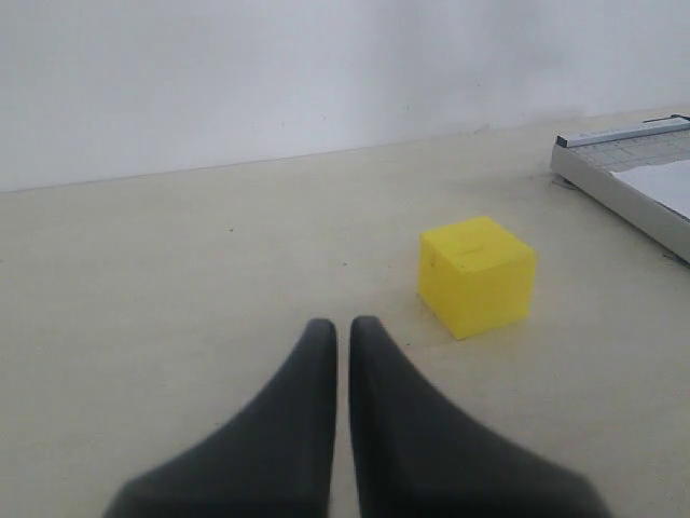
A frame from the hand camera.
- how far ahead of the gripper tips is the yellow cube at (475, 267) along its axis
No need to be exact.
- 0.23 m
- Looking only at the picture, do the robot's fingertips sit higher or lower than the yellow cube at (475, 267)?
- lower
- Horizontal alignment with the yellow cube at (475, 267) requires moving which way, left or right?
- right
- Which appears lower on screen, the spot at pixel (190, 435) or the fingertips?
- the spot at pixel (190, 435)
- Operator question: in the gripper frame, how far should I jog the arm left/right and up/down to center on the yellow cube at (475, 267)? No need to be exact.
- 0.10 m to the right, then 0.08 m down
